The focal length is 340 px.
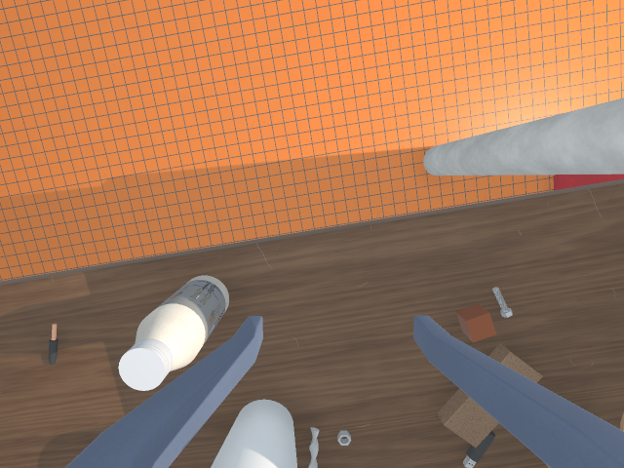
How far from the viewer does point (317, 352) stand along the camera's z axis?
360 mm

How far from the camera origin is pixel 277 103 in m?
1.009

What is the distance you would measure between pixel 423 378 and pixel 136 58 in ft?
3.632

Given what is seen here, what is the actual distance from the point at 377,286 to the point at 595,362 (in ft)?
0.805

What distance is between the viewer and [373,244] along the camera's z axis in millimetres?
340

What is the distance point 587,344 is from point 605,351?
0.071 feet

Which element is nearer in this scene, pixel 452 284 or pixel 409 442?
pixel 452 284

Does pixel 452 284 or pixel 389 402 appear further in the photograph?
pixel 389 402

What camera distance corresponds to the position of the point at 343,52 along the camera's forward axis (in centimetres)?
98.4

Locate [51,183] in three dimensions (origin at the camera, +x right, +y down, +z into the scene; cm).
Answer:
(-80.3, -15.5, 105.2)

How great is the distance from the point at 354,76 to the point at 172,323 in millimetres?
939

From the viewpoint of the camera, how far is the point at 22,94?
3.309 feet

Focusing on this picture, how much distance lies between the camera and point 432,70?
99.1 cm

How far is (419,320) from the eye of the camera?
134 millimetres

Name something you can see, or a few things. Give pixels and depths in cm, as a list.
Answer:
- block (476, 323): 32.8 cm
- cup (259, 439): 30.3 cm
- box (470, 413): 34.8 cm
- plug (478, 450): 36.4 cm
- nut (344, 441): 37.3 cm
- bolt (502, 303): 34.2 cm

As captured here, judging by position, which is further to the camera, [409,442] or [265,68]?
[265,68]

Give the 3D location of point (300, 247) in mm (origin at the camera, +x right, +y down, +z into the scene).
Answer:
(-11, 13, 341)

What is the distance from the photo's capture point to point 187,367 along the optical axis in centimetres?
36.3
